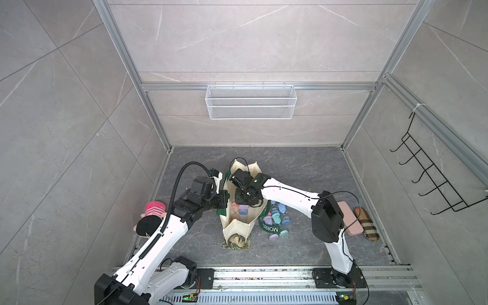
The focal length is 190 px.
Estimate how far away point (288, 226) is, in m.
0.897
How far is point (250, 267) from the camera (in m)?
0.786
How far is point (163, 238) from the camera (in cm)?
47.3
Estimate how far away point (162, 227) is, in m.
0.483
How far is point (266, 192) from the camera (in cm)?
60.4
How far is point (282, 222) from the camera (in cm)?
88.0
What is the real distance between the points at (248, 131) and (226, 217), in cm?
62.3
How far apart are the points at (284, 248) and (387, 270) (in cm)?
43.9
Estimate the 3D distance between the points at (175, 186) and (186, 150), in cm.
70.4
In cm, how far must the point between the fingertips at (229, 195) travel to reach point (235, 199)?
3.3
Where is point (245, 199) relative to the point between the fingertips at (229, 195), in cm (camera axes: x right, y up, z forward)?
7.1, -0.9, -3.8
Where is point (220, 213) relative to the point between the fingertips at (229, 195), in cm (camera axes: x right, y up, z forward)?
-2.7, -5.4, -7.7
